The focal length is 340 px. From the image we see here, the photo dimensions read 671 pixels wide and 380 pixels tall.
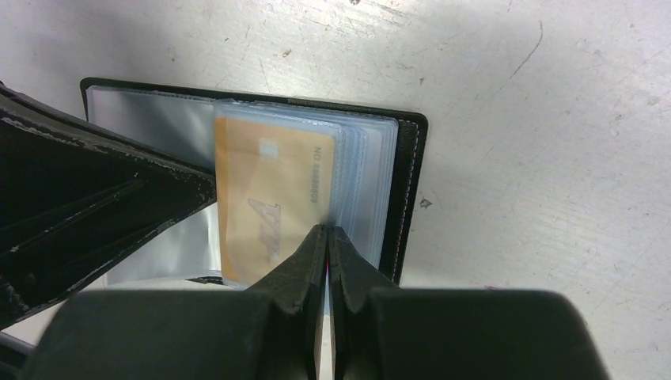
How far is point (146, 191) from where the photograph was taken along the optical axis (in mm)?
134

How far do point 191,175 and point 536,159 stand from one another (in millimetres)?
142

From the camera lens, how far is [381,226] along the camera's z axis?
15.4 cm

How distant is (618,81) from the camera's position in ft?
0.391

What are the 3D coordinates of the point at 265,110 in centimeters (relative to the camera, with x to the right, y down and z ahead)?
(-2.8, -3.3, 14.3)

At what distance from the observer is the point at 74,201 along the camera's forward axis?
0.379ft

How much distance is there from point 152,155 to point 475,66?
0.129 meters

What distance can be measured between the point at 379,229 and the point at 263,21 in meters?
0.099

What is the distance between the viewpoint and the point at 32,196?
10.6cm

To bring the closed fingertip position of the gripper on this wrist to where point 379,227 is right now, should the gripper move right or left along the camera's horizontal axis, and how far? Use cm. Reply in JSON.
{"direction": "right", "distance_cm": 2.4}

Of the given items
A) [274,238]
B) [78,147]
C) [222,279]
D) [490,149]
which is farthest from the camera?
[222,279]

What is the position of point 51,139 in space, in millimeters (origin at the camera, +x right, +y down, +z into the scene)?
(-86, -15, 104)

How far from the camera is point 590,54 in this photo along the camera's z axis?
11.8cm

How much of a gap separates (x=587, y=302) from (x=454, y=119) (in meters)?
0.106

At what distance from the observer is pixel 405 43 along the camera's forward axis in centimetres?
12.8

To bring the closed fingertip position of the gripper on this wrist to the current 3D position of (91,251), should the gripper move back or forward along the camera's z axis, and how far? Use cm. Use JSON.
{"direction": "back", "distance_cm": 2.5}

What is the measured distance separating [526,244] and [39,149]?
0.183 metres

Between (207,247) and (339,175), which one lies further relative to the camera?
(207,247)

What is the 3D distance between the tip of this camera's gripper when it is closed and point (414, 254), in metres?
0.045

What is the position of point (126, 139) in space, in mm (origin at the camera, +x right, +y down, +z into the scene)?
(-83, -20, 136)

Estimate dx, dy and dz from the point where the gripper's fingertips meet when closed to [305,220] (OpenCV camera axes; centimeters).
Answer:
(-0.9, -0.5, 0.3)

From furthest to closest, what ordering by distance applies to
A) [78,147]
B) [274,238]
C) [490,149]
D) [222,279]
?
[222,279], [274,238], [490,149], [78,147]

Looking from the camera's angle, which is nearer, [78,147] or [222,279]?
[78,147]

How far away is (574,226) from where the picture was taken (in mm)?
142

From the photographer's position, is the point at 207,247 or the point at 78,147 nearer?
the point at 78,147

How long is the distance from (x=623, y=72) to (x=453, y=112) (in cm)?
5.8

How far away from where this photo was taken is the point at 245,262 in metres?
0.168
